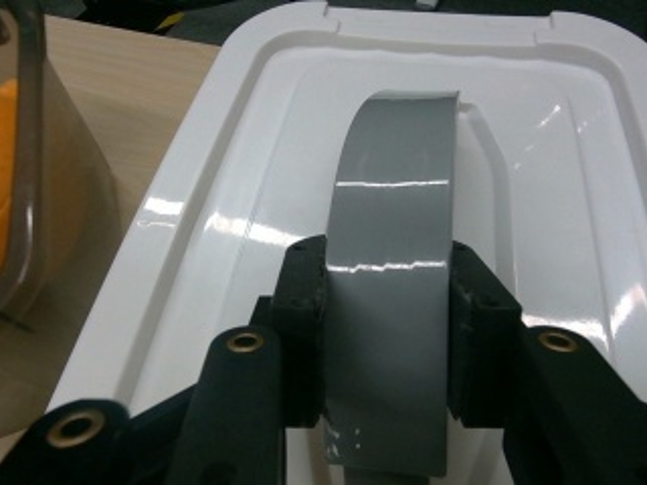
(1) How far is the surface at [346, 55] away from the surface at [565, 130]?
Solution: Roughly 0.091 m in a straight line.
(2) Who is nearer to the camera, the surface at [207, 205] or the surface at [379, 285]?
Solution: The surface at [379, 285] is in front.
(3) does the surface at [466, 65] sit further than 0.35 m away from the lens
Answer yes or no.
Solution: no
